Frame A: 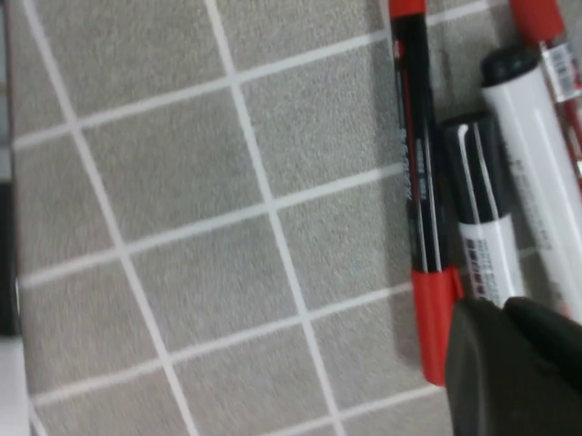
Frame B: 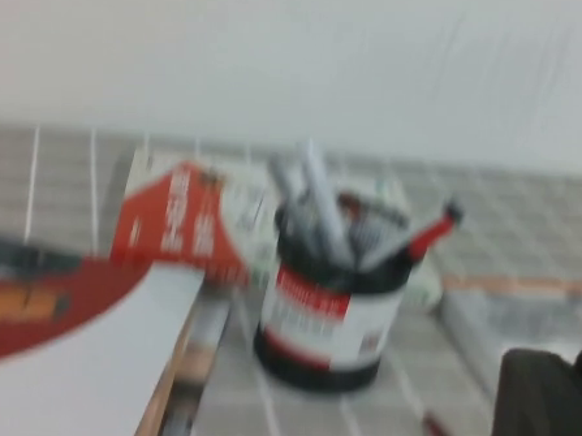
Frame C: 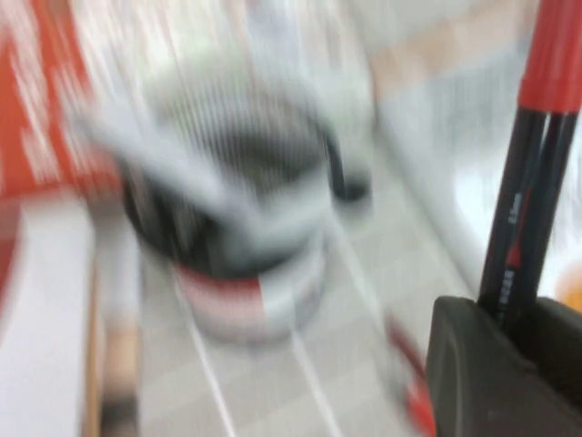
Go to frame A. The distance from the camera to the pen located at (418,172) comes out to 16.1 cm.
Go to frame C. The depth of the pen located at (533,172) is 9.1 cm.
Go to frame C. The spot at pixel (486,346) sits 9.0 cm from the camera.
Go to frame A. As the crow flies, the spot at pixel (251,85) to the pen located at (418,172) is 5.5 cm.
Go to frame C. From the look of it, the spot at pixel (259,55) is 34.9 cm from the camera.
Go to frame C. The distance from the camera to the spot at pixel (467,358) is 8.6 cm.
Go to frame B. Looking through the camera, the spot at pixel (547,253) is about 68.5 cm away.
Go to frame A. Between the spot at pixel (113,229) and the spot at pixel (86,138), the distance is 2.8 cm.
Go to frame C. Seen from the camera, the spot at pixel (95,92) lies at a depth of 34.1 cm.
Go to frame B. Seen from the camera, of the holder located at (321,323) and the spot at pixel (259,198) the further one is the spot at pixel (259,198).
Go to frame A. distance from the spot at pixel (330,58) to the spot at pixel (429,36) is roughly 3.0 cm
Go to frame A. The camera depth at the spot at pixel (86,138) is 16.2 cm.
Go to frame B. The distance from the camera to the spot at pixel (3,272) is 49.8 cm.
